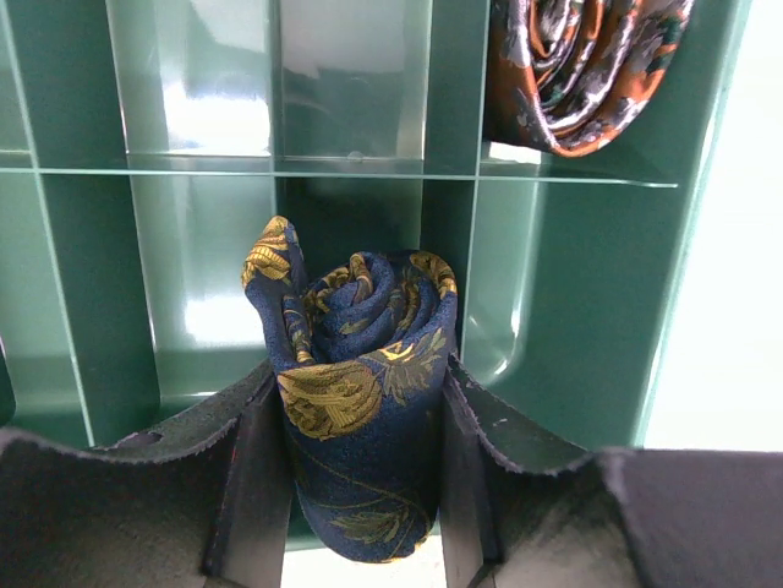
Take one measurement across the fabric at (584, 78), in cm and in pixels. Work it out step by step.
Actual size ≈ 5.1 cm
Opposite edges: (487, 78), (662, 78)
Size in pixels = 662 - 487 = 175 px
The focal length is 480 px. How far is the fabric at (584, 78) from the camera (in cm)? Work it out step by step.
Depth = focal length · actual size / size in pixels = 480 · 5.1 / 175 = 14.0 cm
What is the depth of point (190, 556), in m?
0.067
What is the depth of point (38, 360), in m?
0.203
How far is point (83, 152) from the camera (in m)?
0.149
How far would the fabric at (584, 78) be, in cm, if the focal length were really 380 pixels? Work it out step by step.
Depth = focal length · actual size / size in pixels = 380 · 5.1 / 175 = 11.1 cm
